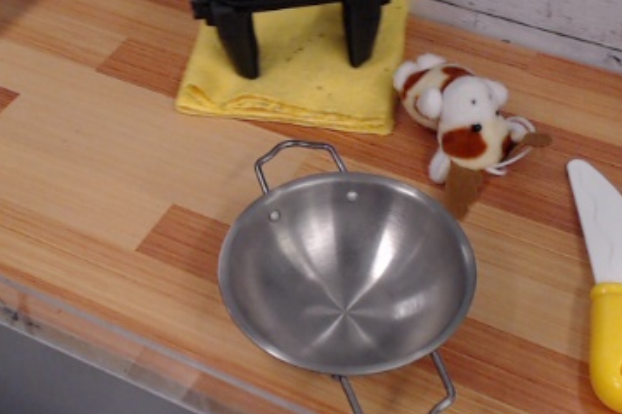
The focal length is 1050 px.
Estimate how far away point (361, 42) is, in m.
0.518
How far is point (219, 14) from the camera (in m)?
0.497
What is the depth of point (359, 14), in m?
0.503
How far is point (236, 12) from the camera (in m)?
0.496
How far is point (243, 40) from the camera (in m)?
0.510
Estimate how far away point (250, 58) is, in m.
0.521
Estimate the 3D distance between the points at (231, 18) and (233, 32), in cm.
0.9
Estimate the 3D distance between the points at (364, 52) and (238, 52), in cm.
6.3
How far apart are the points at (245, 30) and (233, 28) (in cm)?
0.6
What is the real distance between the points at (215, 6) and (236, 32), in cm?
1.8
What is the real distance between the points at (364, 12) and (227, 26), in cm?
6.6
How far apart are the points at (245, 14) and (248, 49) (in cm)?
2.3
